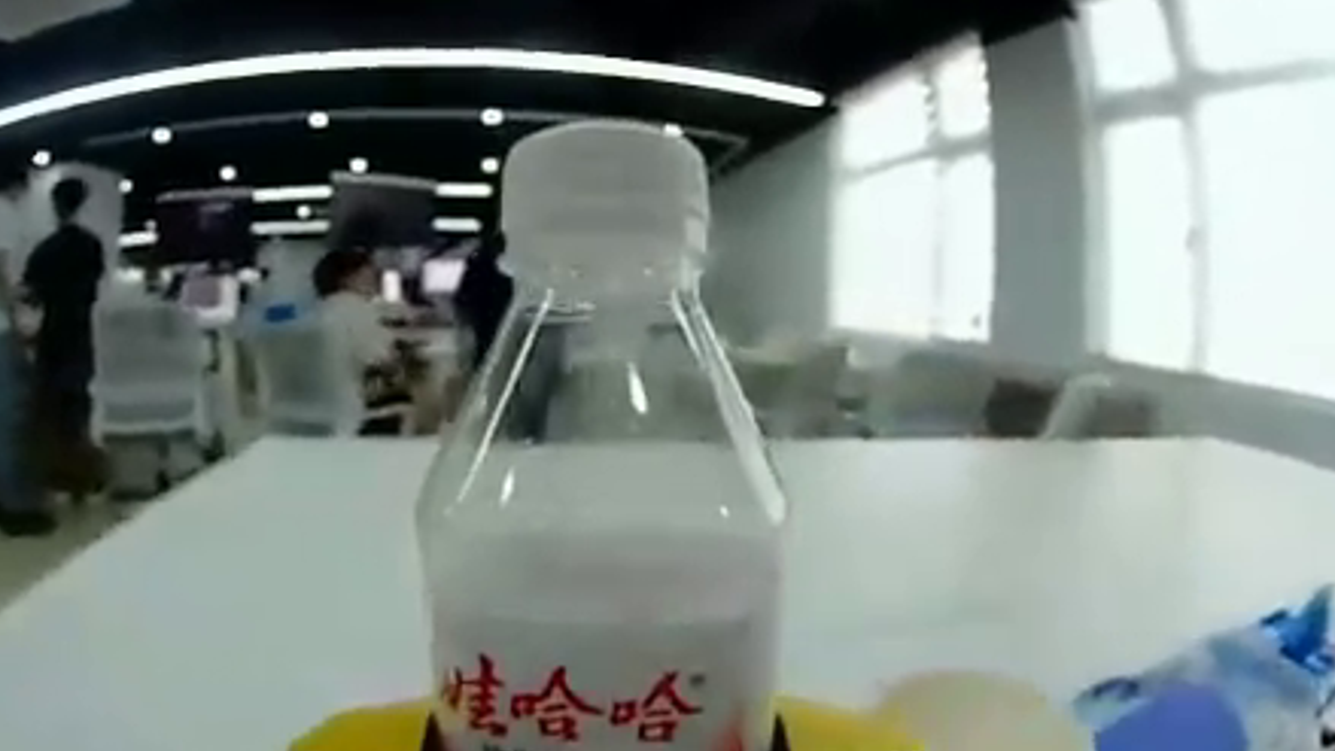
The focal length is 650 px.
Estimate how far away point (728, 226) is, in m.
6.04
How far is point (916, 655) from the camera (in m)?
0.32
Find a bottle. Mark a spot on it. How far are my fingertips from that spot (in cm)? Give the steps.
Where the fingertips would meet: pixel (585, 676), depth ≈ 12.4 cm
Bottle: pixel (603, 515), depth ≈ 7.6 cm
Forward = object depth − fingertip depth = 7.6 − 12.4 = -4.8 cm
Right of the fingertips ≈ 0.3 cm
Down from the fingertips ≈ -4.0 cm
Straight-line distance = √(forward² + right² + down²) = √((-4.8)² + 0.3² + (-4.0)²) = 6.3 cm
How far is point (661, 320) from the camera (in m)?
0.09
